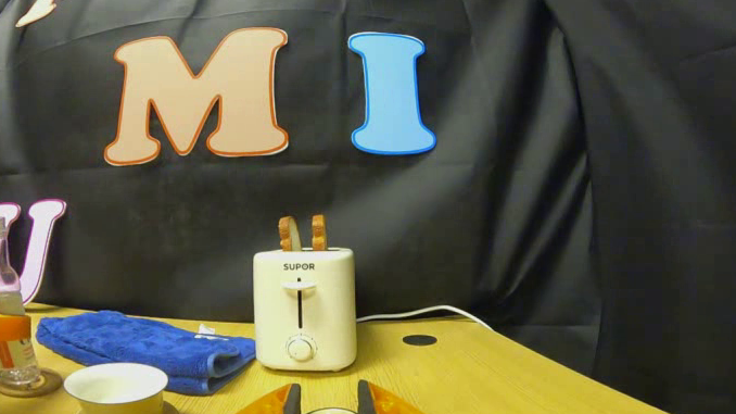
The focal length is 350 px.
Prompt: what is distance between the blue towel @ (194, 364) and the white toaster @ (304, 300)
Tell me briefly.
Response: Around 6.1 inches, point to point.

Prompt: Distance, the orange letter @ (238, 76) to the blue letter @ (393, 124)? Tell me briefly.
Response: About 13.1 inches.

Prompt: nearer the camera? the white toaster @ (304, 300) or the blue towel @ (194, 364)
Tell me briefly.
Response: The blue towel, it seems.

